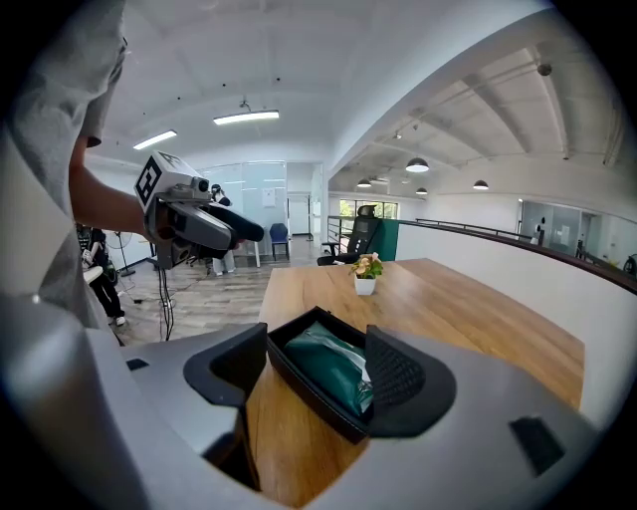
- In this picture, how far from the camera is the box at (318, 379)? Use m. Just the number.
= 0.171
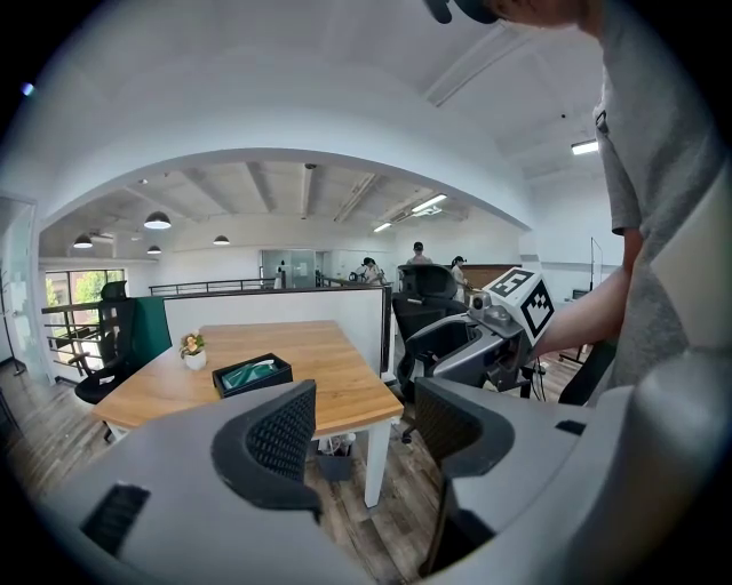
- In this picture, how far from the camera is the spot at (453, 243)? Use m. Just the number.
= 4.510
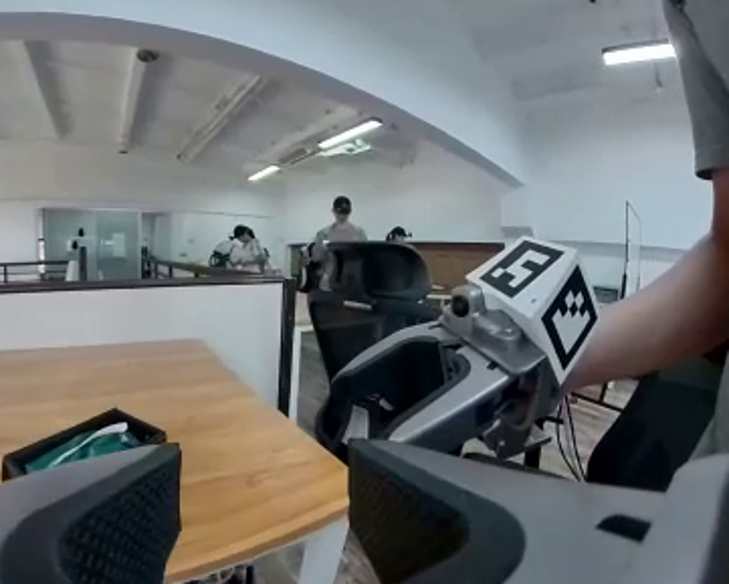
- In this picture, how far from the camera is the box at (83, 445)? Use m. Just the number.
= 0.273
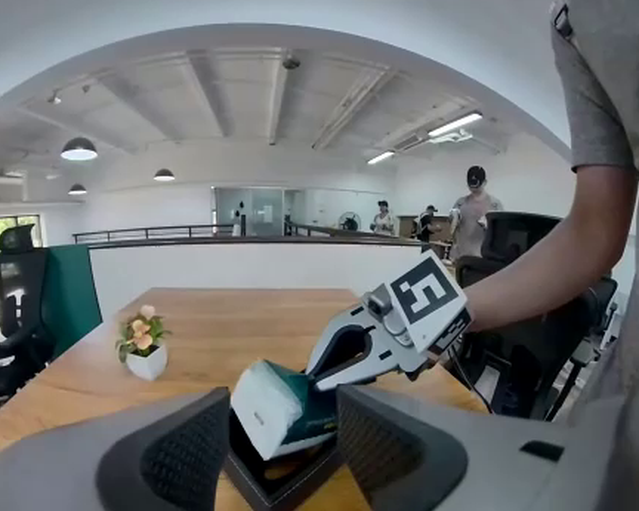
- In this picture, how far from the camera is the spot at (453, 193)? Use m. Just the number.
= 4.599
